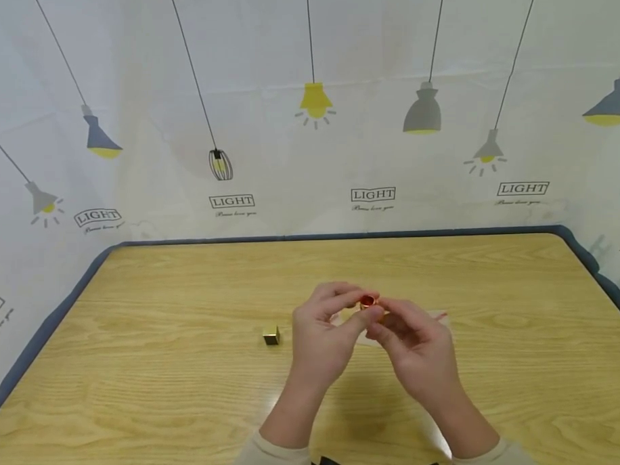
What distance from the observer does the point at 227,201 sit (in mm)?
715

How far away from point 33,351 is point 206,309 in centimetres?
29.8

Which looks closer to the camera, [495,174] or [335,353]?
[335,353]

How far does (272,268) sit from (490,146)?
0.489 metres

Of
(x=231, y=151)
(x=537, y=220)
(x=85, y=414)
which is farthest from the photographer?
(x=537, y=220)

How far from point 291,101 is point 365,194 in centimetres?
24.7

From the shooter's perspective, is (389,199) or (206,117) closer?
(206,117)

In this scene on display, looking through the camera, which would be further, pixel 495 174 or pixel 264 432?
pixel 495 174

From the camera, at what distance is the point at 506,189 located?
0.672 metres

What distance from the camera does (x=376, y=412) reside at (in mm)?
471

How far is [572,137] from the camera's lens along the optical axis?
0.595m

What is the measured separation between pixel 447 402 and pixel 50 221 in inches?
28.14

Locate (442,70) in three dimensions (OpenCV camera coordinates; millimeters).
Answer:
(210, -284, 540)

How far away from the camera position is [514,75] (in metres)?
0.536

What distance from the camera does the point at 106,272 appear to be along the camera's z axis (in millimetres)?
741

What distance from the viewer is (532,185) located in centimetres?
66.6

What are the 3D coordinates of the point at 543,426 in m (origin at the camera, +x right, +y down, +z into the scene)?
(0.306, 0.283, 0.438)

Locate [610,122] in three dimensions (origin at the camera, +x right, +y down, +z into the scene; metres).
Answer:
(0.504, -0.205, 0.566)

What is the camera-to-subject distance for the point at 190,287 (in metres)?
0.684

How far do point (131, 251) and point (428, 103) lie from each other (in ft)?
2.338

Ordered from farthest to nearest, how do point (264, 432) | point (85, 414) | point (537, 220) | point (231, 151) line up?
point (537, 220), point (231, 151), point (85, 414), point (264, 432)

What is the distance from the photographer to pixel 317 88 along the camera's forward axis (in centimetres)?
55.8

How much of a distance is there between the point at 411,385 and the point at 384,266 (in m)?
0.349
